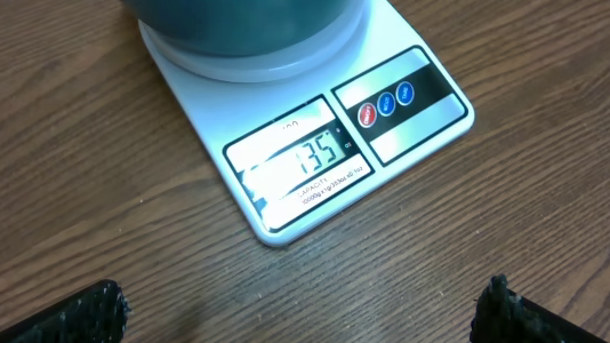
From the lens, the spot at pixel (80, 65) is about 247 mm away.
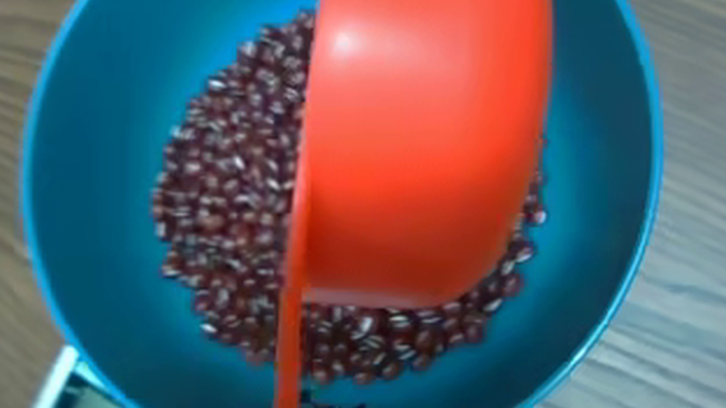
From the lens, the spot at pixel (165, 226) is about 244 mm away.
